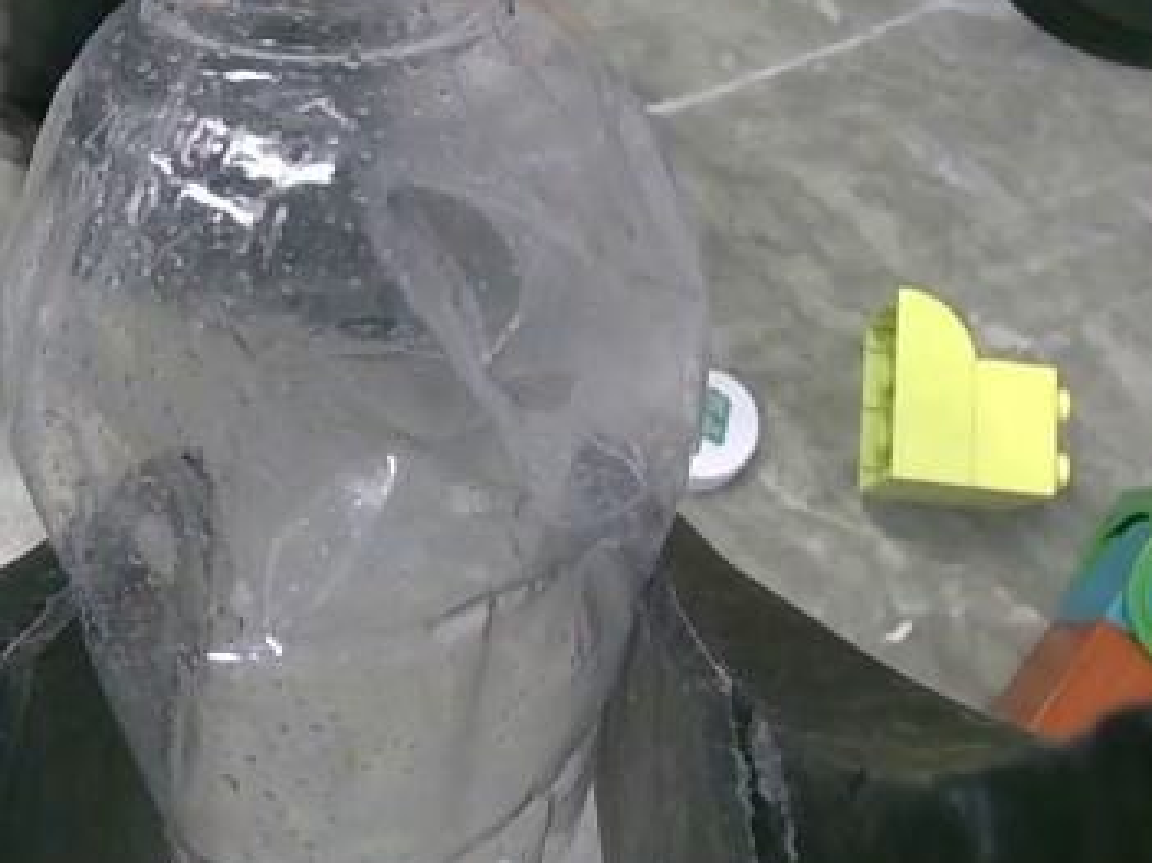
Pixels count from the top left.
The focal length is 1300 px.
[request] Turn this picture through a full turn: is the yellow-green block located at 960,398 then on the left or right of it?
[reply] Right.
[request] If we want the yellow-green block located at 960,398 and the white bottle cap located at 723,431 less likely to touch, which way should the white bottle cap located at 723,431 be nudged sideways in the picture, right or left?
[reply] Left.
